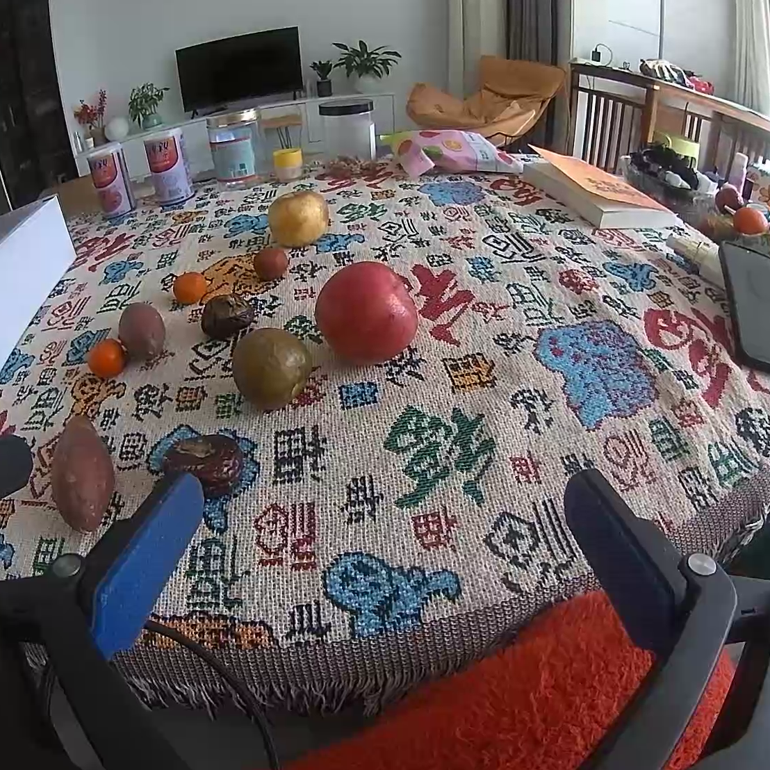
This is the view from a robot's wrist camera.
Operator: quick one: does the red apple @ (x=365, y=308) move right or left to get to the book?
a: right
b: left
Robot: a
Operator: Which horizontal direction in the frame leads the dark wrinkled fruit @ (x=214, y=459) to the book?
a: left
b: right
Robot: b
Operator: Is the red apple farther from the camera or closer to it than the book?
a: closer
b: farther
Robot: a
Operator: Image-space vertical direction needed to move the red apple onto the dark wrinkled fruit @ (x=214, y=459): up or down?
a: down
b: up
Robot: a
